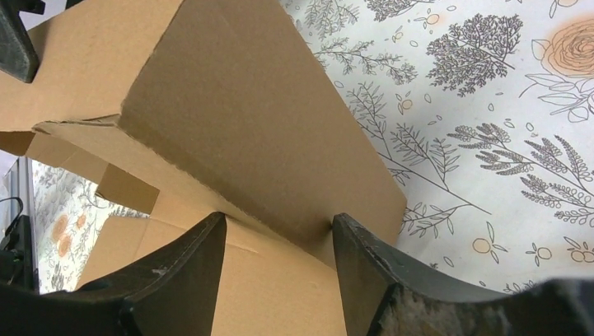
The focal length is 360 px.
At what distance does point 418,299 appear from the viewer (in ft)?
0.204

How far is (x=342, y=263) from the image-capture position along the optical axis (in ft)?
0.425

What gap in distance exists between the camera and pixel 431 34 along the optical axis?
26.8 cm

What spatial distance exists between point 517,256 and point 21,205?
26.44 inches

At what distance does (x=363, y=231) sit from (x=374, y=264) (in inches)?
1.12

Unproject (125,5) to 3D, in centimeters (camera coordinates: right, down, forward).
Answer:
(-5.5, -5.2, 11.1)

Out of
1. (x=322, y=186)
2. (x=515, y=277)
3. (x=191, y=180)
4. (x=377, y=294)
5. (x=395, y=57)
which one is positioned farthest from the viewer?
(x=395, y=57)

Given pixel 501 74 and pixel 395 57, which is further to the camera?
pixel 395 57

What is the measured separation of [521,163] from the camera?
0.662 feet

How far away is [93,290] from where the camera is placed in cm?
6.8

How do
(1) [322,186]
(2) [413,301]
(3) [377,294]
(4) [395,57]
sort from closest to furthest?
(2) [413,301]
(3) [377,294]
(1) [322,186]
(4) [395,57]

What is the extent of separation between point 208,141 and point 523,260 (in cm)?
17.1

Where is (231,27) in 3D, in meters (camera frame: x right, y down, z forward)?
(-0.019, -0.040, 0.102)

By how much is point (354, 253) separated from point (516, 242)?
12.6 centimetres

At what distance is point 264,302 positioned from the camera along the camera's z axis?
232 mm

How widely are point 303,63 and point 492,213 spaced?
14.1cm

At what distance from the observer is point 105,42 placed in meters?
0.110

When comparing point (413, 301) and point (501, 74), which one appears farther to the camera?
point (501, 74)

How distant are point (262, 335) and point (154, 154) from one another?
17.3cm

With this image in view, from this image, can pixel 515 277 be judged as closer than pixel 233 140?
No

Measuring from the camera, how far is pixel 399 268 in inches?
3.44

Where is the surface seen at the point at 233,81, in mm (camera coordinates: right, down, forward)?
(-19, -26, 106)

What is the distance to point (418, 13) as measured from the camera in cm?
28.1
